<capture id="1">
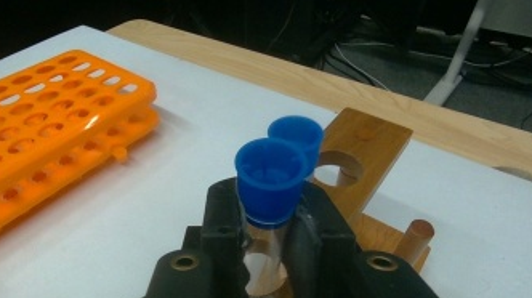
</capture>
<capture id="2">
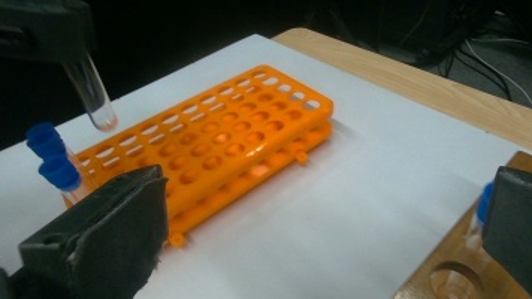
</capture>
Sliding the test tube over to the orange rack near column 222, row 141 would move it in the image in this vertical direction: down.
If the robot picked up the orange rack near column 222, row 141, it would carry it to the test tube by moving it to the left in the frame.
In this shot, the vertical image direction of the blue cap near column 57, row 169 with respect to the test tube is down.
